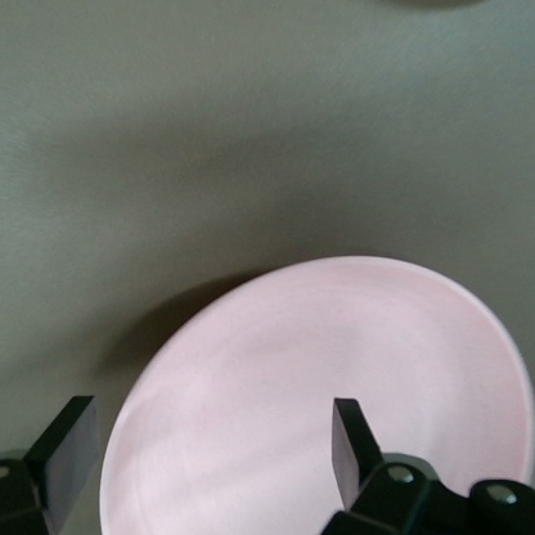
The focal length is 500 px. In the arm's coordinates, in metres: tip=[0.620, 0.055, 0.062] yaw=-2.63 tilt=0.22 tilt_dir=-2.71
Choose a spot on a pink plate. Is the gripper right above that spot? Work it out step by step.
Pink plate: pixel (219, 461)
Going straight down, the gripper lands at: (190, 370)
Error right in the image ≈ 0.013 m
Error up in the image ≈ -0.049 m
Image right, in the arm's axes = (cos(yaw), sin(yaw)) = (cos(-2.63), sin(-2.63)) = (-0.872, -0.490)
Image up, in the arm's axes = (-sin(yaw), cos(yaw)) = (0.490, -0.872)
Move = error right × image right + error up × image up = 0.013 × (-0.872, -0.490) + (-0.049) × (0.490, -0.872) = (-0.035, 0.036) m
New position = tip + move = (0.620, 0.055) + (-0.035, 0.036) = (0.585, 0.091) m
Length of the move = √((-0.035)² + 0.036²) = 0.050 m
Lined up (within 0.02 m)? 0.050 ≥ 0.02, so no
